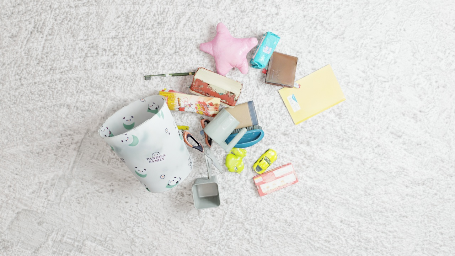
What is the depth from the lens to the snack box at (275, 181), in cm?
120.1
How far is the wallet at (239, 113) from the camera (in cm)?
117.1
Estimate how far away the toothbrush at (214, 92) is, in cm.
116.8
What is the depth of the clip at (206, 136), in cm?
118.2
